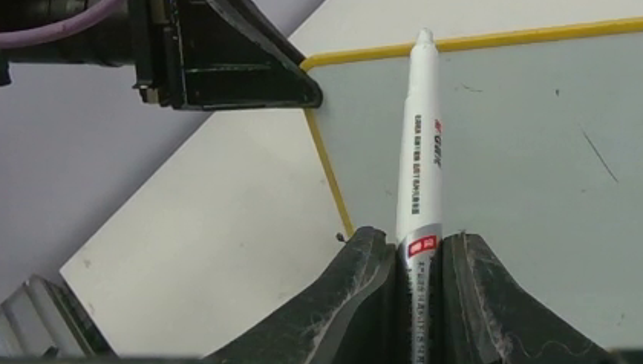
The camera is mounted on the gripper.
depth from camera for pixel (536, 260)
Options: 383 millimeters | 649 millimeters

383 millimeters

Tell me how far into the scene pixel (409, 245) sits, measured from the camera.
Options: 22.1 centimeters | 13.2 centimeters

13.2 centimeters

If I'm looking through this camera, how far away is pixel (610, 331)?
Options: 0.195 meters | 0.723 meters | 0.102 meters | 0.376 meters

0.376 meters

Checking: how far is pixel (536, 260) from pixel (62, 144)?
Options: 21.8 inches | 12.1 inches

21.8 inches

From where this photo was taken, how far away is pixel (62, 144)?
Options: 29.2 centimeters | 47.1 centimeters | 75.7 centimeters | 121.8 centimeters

75.7 centimeters

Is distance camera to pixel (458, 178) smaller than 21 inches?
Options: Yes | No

Yes

